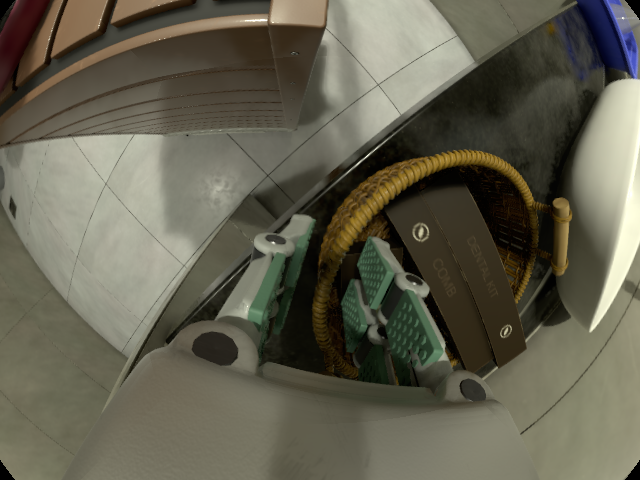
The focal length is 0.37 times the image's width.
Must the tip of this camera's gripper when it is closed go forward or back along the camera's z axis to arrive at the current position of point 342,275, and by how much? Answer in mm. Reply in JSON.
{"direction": "forward", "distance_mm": 46}

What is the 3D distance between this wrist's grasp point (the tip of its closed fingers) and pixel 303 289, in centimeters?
8.4

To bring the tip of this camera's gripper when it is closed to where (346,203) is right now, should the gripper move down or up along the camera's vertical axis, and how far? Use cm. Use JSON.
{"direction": "up", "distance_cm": 4.6}

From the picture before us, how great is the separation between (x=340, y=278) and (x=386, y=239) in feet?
0.165

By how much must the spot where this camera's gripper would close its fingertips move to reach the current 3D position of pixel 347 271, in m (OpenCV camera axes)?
(0.015, 0.002, 0.045)

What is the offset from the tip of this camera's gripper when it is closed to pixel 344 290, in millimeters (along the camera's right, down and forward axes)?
(14, 18, 51)

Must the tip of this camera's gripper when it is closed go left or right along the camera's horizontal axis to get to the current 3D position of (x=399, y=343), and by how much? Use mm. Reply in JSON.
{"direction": "right", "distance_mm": 23}

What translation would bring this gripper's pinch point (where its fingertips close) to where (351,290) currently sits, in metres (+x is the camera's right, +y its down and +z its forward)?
(0.014, 0.009, 0.011)

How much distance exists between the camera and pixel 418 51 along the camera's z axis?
76.2 centimetres

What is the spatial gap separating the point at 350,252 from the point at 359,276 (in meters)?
0.021

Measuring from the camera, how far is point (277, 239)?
0.088 metres

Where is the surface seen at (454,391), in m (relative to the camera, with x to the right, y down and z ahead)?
(0.030, 0.033, 0.038)

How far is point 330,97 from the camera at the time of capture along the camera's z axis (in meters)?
0.827

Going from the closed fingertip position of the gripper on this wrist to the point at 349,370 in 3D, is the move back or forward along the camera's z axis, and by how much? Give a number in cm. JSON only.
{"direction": "forward", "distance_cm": 3.1}

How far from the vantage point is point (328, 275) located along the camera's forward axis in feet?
0.397

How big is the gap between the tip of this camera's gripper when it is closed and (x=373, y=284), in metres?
0.031

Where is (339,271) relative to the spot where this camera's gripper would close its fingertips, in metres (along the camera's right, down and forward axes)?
(0.010, 0.003, 0.049)

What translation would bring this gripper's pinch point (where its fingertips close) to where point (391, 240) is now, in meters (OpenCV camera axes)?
(0.053, -0.021, 0.057)

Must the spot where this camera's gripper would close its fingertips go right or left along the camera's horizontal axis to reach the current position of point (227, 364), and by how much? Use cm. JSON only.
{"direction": "left", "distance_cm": 2.0}
